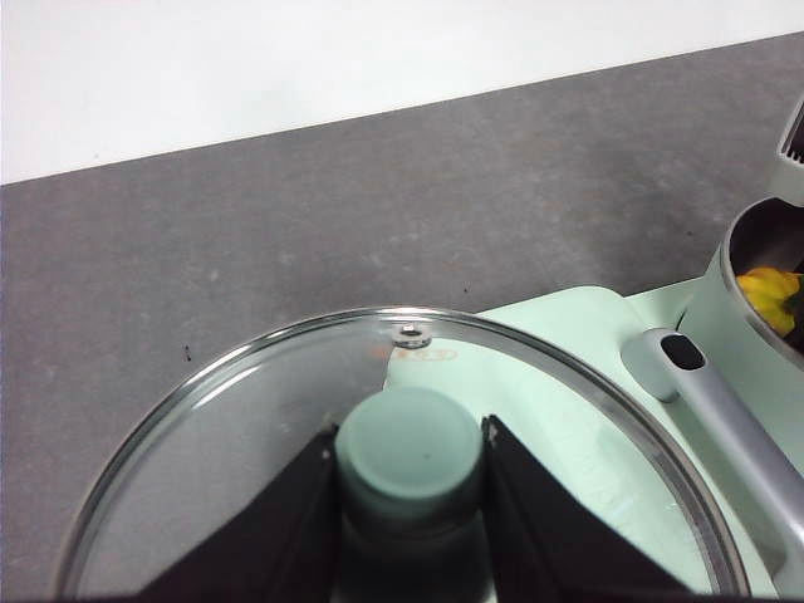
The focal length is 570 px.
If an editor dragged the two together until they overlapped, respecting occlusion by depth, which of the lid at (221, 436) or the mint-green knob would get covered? the lid
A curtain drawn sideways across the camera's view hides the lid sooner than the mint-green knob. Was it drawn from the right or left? left
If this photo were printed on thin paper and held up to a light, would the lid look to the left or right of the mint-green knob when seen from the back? right
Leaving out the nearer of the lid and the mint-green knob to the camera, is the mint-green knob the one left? no
